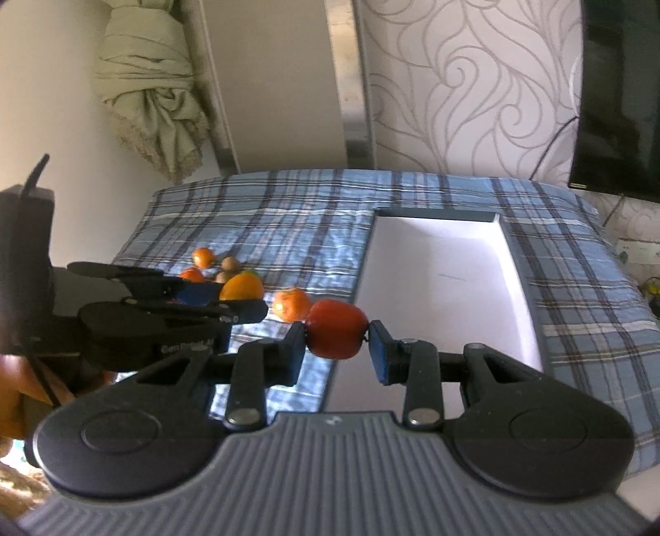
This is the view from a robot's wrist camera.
Question: What depth would a depth sensor at the camera report for the surface at column 121, row 65?
1) 17.1 in
2) 52.3 in
3) 9.8 in
4) 29.9 in
Answer: 1)

Question: When you look at this photo, can you tell me which of the two, the surface at column 79, row 290 or the surface at column 551, row 263, is positioned farther away from the camera that took it?
1) the surface at column 551, row 263
2) the surface at column 79, row 290
Answer: 1)

Question: I want to know how far the surface at column 193, row 368 is from the camera.
1) 1.4 in
2) 2.8 in
Answer: 2)

Question: Give me the depth of the surface at column 256, row 258.
1) 32.9 in
2) 16.8 in
3) 8.6 in
Answer: 2)

Question: am i right that the surface at column 466, row 207 is further from camera than the surface at column 390, row 264
1) No
2) Yes
Answer: 2)

Question: What is the Euclidean distance between the surface at column 121, row 65 and the surface at column 551, row 263?
1) 33.4 in
2) 54.7 in
3) 89.4 in
4) 146.3 in
Answer: 1)

Question: What is the Euclidean distance between the surface at column 256, row 258 and the surface at column 466, row 207?
1) 21.0 in
2) 13.4 in
Answer: 2)

